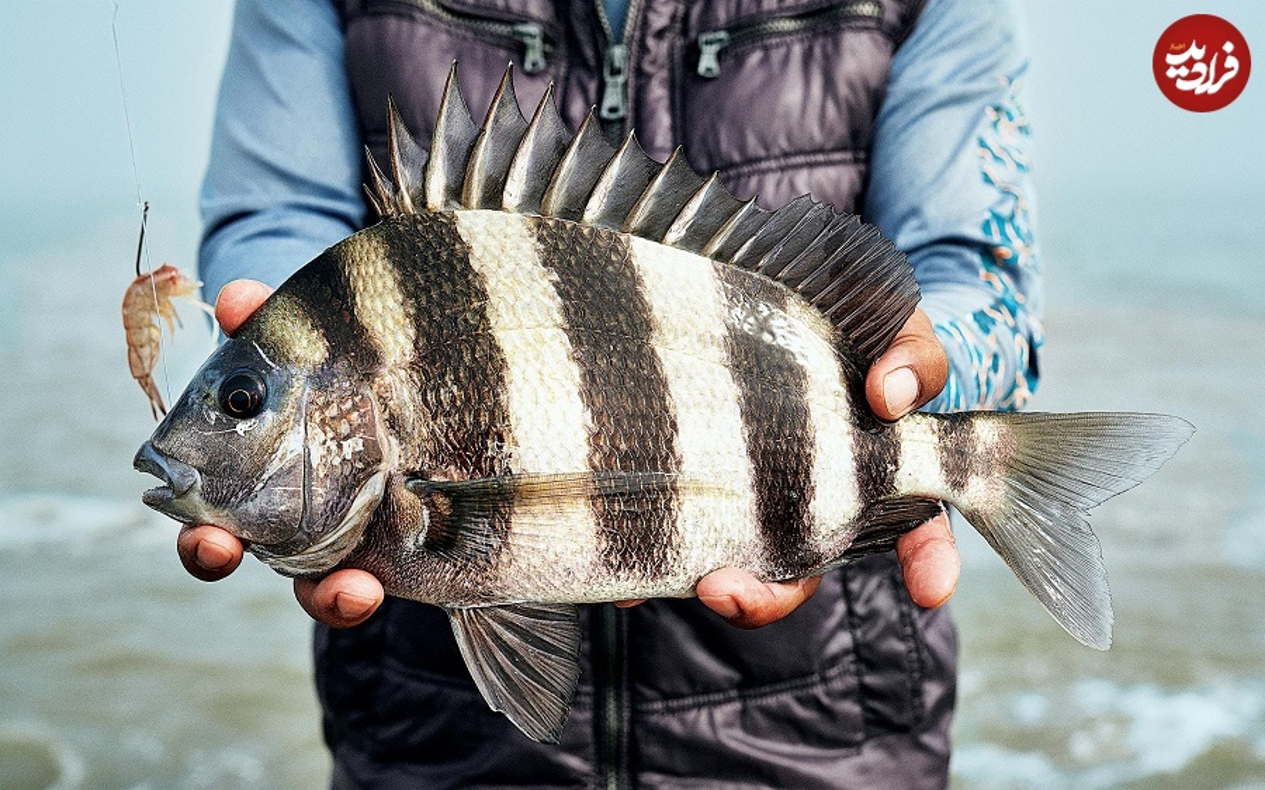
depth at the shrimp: 25.6 inches
